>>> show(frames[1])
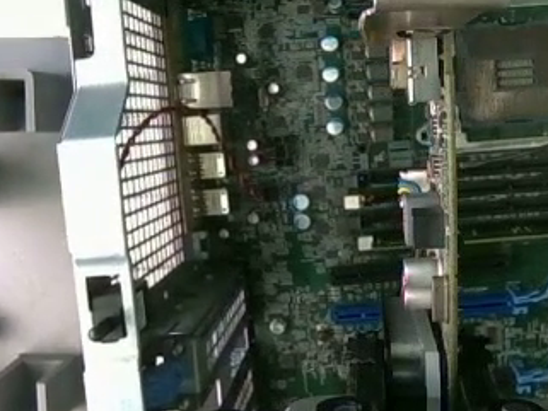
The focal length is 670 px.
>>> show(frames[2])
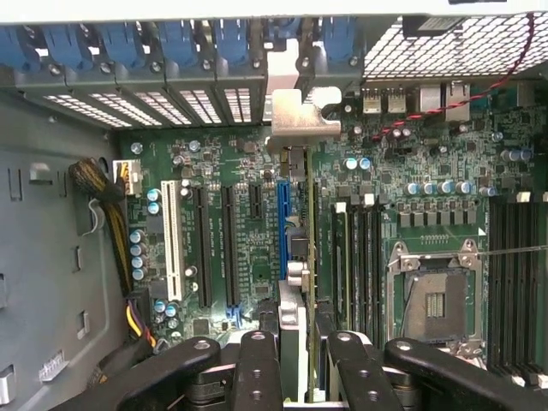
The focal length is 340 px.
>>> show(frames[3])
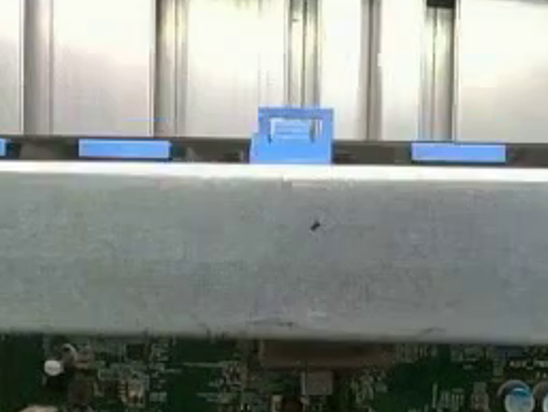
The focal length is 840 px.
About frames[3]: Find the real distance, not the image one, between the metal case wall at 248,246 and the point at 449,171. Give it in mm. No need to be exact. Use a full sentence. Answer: The segment joining the metal case wall at 248,246 and the point at 449,171 has a length of 20 mm.
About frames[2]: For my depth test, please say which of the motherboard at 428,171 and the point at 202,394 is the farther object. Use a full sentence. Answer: Of the motherboard at 428,171 and the point at 202,394, the one sitting further away is the motherboard at 428,171.
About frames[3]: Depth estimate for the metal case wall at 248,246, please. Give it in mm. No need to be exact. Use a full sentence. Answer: The estimated depth of the metal case wall at 248,246 from the camera is 81 mm.
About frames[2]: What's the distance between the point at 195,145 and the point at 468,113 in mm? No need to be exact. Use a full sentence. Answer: The actual distance between the point at 195,145 and the point at 468,113 is close to 188 mm.
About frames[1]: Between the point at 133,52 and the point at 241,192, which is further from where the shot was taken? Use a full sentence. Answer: Between the point at 241,192 and the point at 133,52, the object deeper in the scene is the point at 241,192.
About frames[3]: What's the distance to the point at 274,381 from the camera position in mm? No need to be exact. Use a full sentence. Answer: By my estimate, the point at 274,381 is 230 mm from the camera.
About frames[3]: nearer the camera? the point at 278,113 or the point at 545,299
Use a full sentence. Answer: For the point at 278,113 versus the point at 545,299, closer to the camera is the point at 545,299.
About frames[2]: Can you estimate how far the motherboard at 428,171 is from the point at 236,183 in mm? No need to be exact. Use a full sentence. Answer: A string stretched from the point at 236,183 to the motherboard at 428,171 would measure 146 mm.
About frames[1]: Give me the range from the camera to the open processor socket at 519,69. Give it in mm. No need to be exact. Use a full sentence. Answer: In camera coordinates, the open processor socket at 519,69 has a depth of 318 mm.
